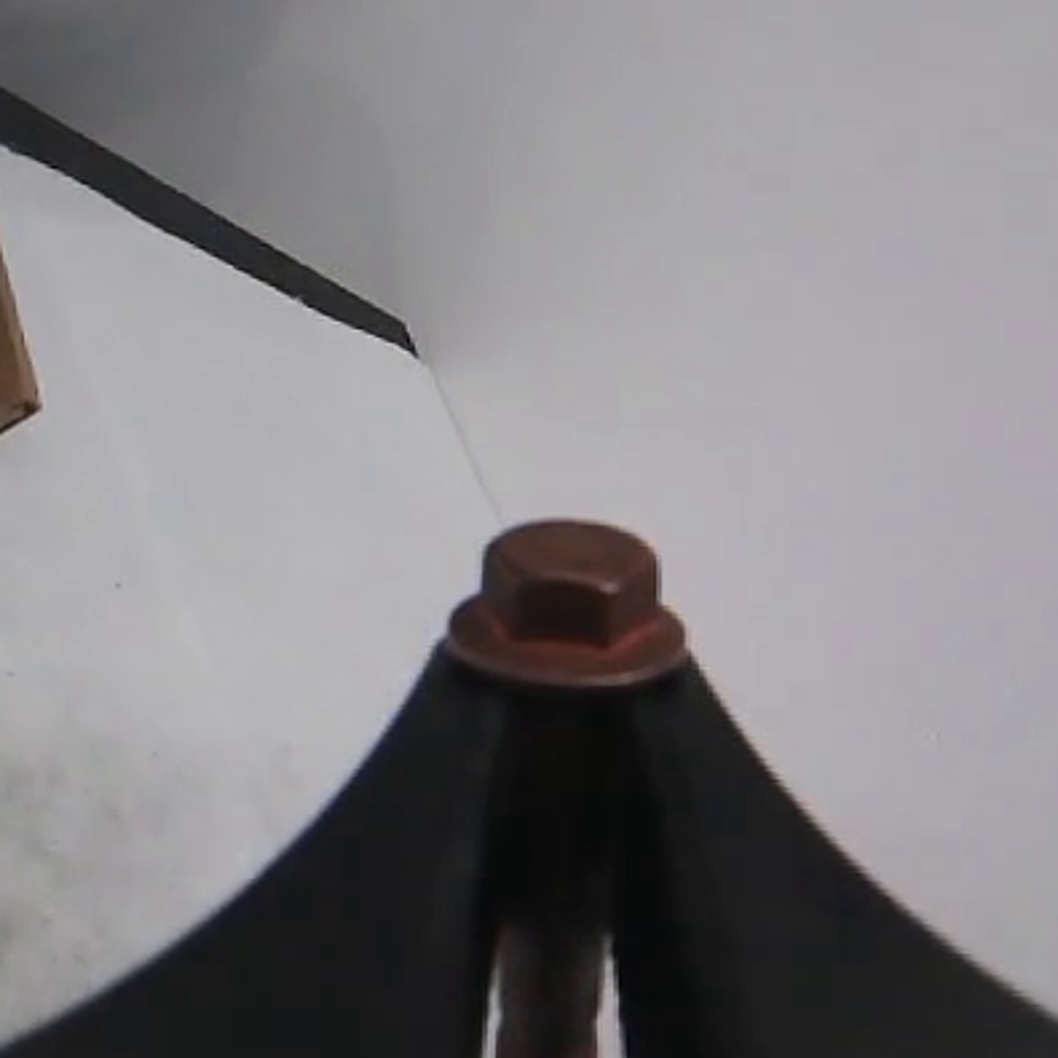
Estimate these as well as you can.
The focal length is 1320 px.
Check whether the width of the rusty bolt near x=566, y=612 is under 3 cm.

yes

